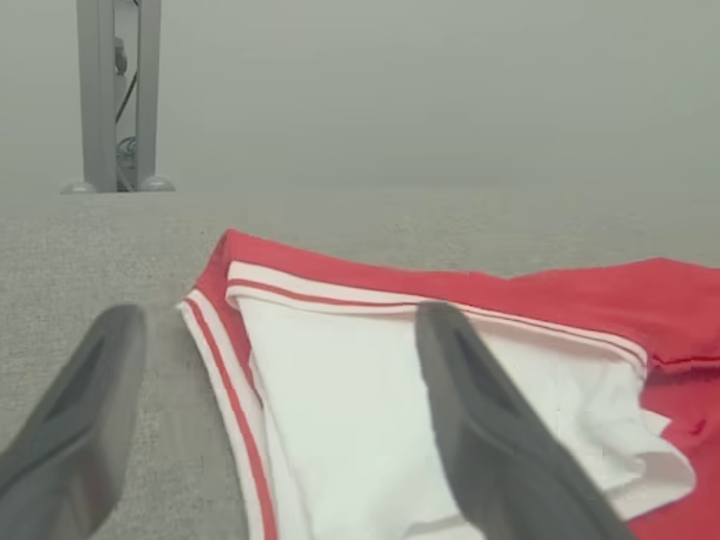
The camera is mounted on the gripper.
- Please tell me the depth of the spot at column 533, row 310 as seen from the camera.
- The scene depth at the spot at column 533, row 310 is 11.9 inches.
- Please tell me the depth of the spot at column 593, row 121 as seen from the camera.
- The scene depth at the spot at column 593, row 121 is 32.8 inches.
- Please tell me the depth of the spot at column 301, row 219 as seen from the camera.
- The scene depth at the spot at column 301, row 219 is 15.1 inches.
